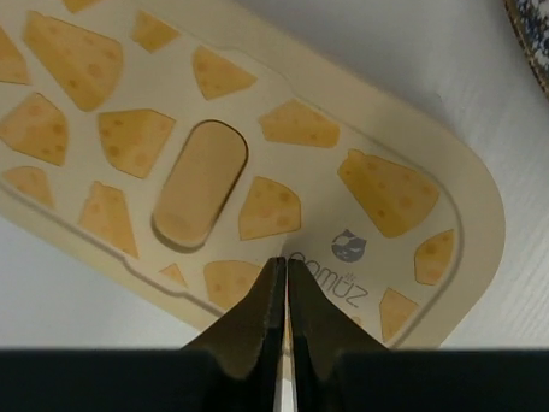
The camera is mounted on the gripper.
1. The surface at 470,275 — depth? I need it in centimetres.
Roughly 14.0 cm from the viewpoint.
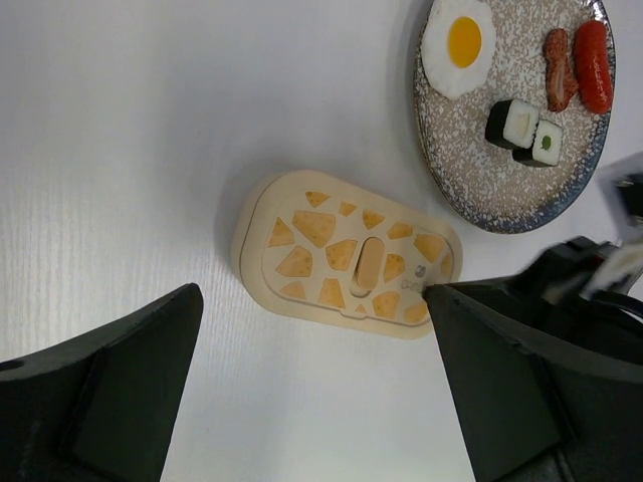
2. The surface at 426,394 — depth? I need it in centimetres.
Roughly 40.9 cm from the viewpoint.
